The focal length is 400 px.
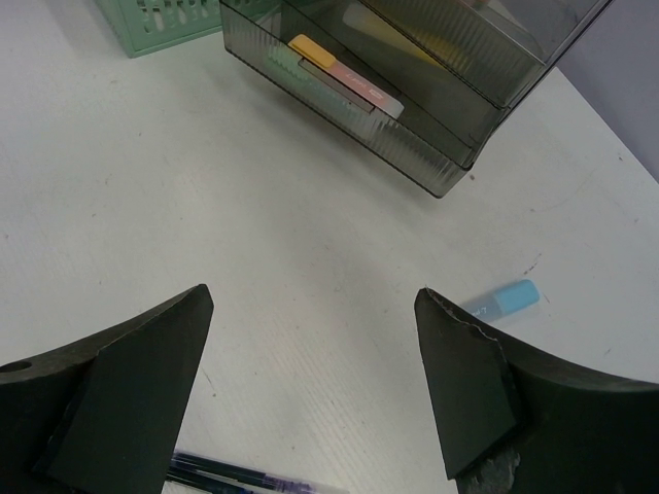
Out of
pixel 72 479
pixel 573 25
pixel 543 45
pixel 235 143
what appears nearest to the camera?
pixel 72 479

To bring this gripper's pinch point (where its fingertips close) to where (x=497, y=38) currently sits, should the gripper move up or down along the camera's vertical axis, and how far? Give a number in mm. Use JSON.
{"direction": "up", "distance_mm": 168}

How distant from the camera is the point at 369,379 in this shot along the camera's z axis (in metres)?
0.335

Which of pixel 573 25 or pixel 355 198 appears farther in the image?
pixel 355 198

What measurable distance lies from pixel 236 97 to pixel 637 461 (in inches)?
16.83

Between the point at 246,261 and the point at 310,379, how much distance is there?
0.113 meters

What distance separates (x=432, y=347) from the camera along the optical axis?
12.9 cm

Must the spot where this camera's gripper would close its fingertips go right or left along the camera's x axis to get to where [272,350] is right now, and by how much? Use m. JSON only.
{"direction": "left", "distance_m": 0.040}

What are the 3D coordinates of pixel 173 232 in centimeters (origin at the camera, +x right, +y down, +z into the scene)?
(-13.6, -1.8, 35.0)

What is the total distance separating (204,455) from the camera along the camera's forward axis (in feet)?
0.965

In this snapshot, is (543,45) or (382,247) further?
(382,247)

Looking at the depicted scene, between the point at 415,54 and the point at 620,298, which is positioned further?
the point at 620,298

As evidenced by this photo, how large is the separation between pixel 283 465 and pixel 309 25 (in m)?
0.396

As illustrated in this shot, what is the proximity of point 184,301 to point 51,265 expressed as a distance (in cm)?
26.5

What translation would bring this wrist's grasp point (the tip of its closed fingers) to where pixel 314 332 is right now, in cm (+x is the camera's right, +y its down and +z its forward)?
(-0.6, 5.1, 19.1)

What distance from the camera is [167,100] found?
395mm

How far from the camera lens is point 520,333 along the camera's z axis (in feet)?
1.226

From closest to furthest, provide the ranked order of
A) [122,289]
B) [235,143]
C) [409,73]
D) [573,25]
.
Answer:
[573,25]
[122,289]
[409,73]
[235,143]

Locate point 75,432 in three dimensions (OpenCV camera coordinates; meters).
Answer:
(-0.046, 0.032, 0.072)

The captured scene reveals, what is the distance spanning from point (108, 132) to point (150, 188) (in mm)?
72

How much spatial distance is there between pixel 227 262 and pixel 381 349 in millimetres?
152

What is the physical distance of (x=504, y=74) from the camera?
0.298m

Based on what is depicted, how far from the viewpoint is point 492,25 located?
278mm

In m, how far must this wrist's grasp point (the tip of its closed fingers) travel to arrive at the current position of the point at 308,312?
0.200

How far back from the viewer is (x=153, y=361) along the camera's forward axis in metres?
0.103

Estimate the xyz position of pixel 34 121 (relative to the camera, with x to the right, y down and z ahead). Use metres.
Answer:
(-0.269, -0.120, 0.363)

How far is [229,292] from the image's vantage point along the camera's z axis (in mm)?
339
